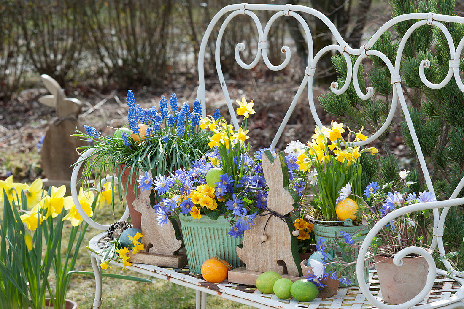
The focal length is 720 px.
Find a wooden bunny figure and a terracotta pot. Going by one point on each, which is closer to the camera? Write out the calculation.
Wooden bunny figure: pixel (273, 226), depth: about 142.6 cm
Terracotta pot: pixel (131, 196), depth: about 166.8 cm
Comparison: 142.6 < 166.8
Closer to the camera: wooden bunny figure
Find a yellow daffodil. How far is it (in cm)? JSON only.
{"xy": [84, 204], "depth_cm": 171.8}
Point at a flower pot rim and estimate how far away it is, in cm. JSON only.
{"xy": [390, 256], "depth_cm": 132.3}
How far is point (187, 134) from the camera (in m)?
1.684
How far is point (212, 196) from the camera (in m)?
1.448
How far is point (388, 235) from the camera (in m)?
1.334
